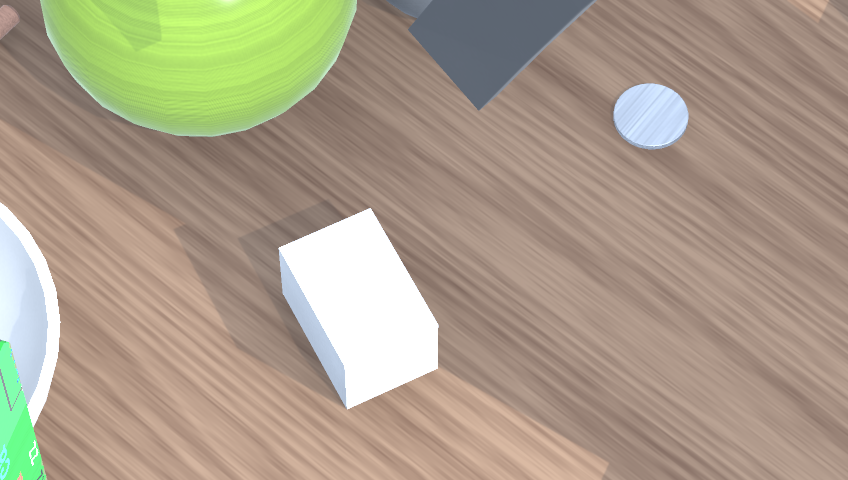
The photo places pixel column 317, row 346 at a depth of 28 in.
The depth at the coin near column 650, row 116 is 30 in.
From the viewpoint of this photo, the block near column 359, row 308 is 28 in away.
